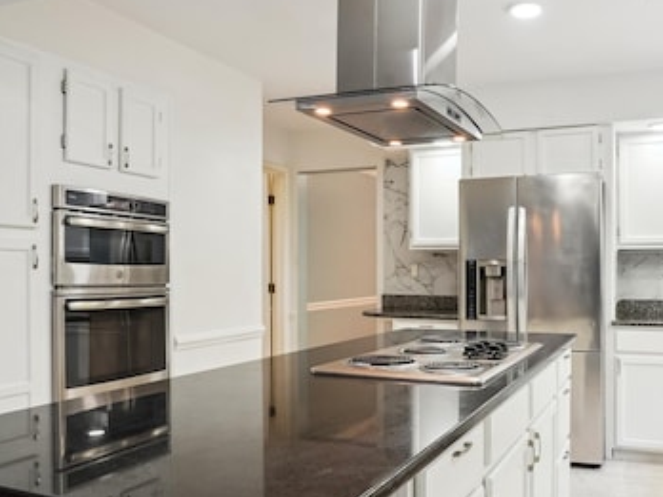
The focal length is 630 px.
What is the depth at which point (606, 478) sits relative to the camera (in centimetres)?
350

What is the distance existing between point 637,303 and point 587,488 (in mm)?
1516

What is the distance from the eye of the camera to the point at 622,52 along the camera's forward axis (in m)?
3.53

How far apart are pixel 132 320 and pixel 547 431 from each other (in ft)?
6.73

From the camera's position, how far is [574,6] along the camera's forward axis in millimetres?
2962

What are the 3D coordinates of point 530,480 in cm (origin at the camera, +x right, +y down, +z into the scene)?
(67, 79, 203)

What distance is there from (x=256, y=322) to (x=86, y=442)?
2977mm

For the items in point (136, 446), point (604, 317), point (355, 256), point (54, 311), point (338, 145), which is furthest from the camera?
point (355, 256)

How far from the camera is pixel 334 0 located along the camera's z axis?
3.06 meters

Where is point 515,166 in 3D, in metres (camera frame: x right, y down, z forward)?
(1.24, -0.55, 4.13)

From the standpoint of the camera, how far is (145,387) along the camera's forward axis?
183cm

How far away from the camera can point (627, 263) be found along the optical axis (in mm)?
4326

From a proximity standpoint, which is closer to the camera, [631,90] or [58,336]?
[58,336]

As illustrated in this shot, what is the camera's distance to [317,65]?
4.03 meters

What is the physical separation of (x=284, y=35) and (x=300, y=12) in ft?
1.07

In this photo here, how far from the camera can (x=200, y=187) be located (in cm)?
380

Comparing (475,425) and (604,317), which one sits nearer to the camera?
(475,425)

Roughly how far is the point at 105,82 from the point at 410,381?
2236 millimetres

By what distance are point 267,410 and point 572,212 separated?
9.38ft

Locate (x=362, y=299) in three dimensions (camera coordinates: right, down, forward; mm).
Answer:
(358, 556, 6767)

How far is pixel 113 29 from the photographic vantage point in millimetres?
3320

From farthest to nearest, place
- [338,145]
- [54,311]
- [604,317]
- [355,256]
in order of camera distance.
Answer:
[355,256]
[338,145]
[604,317]
[54,311]

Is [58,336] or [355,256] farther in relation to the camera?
[355,256]
